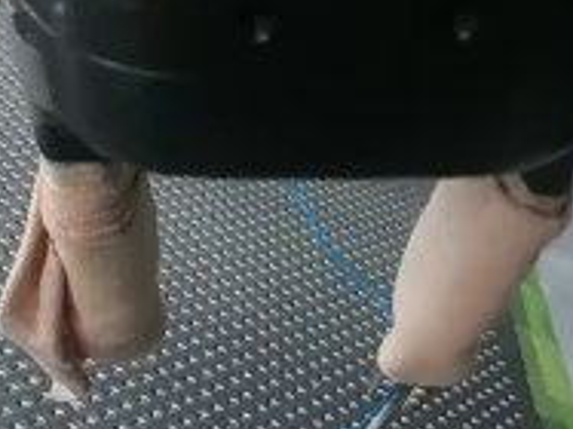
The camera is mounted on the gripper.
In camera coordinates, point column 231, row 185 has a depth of 0.847 m.
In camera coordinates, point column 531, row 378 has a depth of 0.766 m.
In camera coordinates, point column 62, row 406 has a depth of 0.551 m.
